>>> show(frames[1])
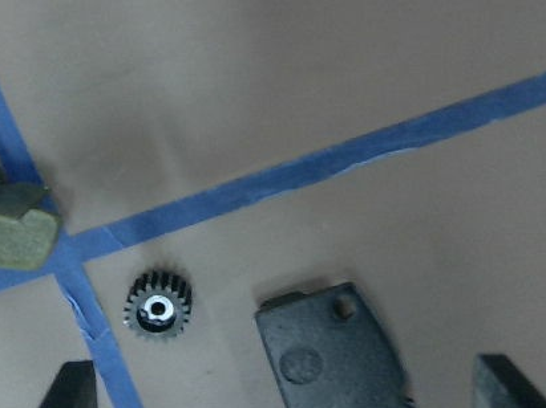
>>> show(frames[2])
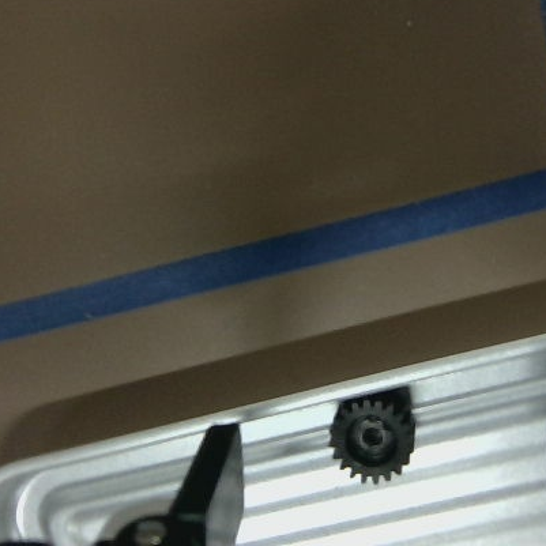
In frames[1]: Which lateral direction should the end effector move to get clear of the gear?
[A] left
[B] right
[B]

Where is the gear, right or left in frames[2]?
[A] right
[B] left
[A]

